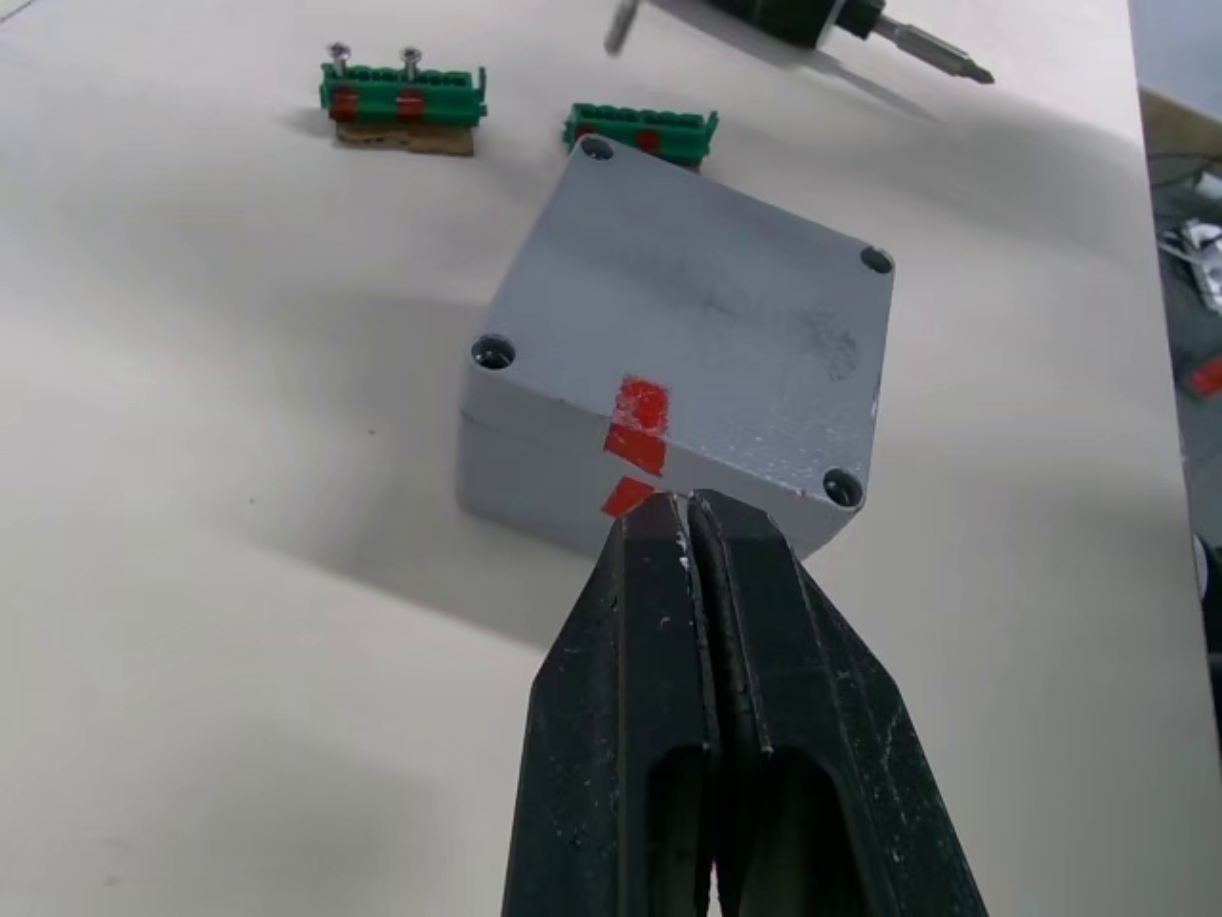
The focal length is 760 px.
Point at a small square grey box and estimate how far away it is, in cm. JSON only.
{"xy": [684, 335], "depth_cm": 13.7}
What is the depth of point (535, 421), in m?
0.13
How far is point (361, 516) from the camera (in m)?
0.15
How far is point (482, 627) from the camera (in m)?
0.15
